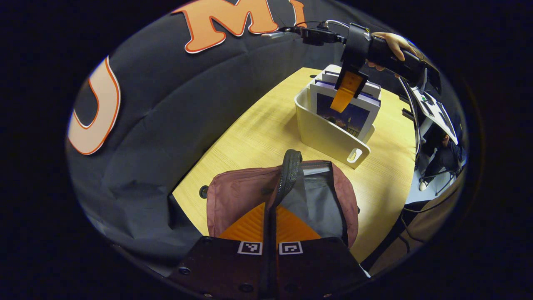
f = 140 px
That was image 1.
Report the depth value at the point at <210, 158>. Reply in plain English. Seen from the camera, the point at <210, 158> lies at a depth of 502 millimeters.
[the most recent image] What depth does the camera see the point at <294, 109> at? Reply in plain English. Relative to the camera, the point at <294, 109> sits at a depth of 549 millimeters.
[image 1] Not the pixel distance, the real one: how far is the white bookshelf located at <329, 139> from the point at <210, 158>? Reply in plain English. The distance of the white bookshelf located at <329, 139> from the point at <210, 158> is about 437 millimeters.
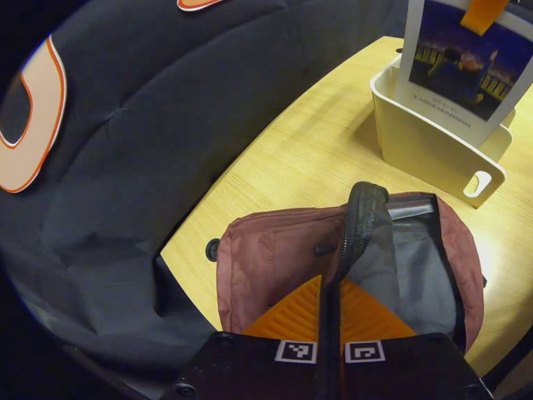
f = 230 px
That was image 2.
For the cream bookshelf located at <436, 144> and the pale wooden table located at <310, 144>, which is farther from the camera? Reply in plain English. When the cream bookshelf located at <436, 144> and the pale wooden table located at <310, 144> are compared by camera distance, the farther is the pale wooden table.
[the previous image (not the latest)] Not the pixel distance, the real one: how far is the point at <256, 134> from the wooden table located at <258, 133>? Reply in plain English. The point at <256, 134> and the wooden table located at <258, 133> are 10 millimeters apart.
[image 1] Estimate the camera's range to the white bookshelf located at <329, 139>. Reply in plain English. The white bookshelf located at <329, 139> has a depth from the camera of 335 millimeters.
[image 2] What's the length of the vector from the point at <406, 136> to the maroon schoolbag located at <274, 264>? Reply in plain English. The straight-line distance between the point at <406, 136> and the maroon schoolbag located at <274, 264> is 286 millimeters.
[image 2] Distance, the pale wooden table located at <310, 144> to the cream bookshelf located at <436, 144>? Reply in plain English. The Euclidean distance from the pale wooden table located at <310, 144> to the cream bookshelf located at <436, 144> measures 289 millimeters.
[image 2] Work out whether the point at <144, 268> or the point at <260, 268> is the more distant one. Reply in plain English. Ranking the point at <144, 268> and the point at <260, 268> by depth, the farther comes out as the point at <144, 268>.
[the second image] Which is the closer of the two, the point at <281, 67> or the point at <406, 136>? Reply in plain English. Weighing the point at <281, 67> against the point at <406, 136> for camera distance, the nearer is the point at <406, 136>.
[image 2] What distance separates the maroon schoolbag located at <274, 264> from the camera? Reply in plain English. By my estimate, the maroon schoolbag located at <274, 264> is 295 millimeters from the camera.
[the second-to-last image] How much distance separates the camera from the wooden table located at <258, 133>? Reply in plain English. Relative to the camera, the wooden table located at <258, 133> sits at a depth of 519 millimeters.
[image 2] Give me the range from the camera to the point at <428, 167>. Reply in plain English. The point at <428, 167> is at a depth of 290 millimeters.
